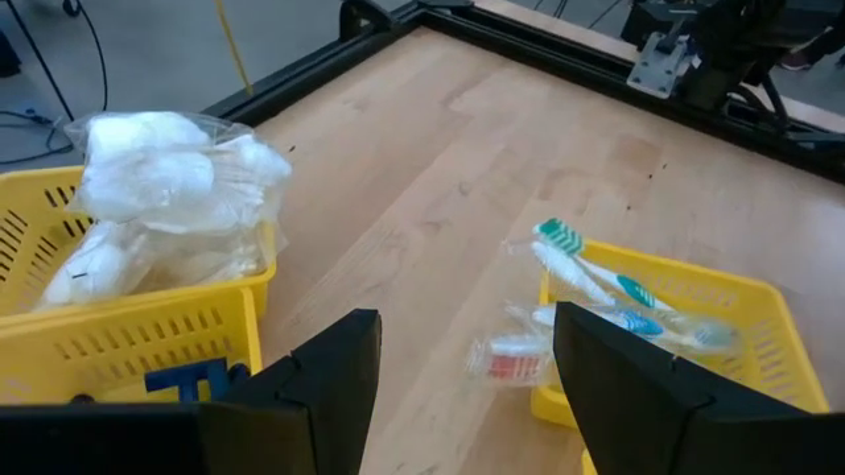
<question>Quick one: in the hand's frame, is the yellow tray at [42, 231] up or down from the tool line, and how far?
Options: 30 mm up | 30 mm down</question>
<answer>30 mm down</answer>
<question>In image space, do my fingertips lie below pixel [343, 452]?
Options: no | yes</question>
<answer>no</answer>
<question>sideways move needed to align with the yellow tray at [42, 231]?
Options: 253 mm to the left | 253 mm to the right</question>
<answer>253 mm to the left</answer>
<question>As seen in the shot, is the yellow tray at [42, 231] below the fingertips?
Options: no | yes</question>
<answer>no</answer>
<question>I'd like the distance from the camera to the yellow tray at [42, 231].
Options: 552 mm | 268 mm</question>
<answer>268 mm</answer>
